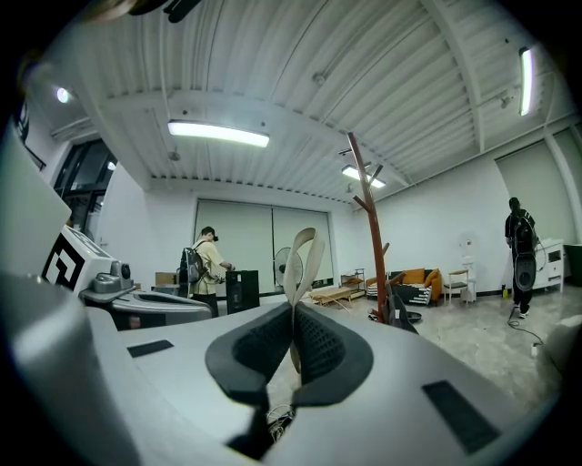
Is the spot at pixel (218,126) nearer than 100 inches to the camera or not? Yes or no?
Yes

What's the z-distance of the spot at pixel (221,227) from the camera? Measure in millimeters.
Estimated at 3421 millimeters.

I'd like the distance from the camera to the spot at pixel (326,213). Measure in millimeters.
Close to 4969 millimeters.

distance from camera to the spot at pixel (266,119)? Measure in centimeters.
Maybe 175.1 centimeters.

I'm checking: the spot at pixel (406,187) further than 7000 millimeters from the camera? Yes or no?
No

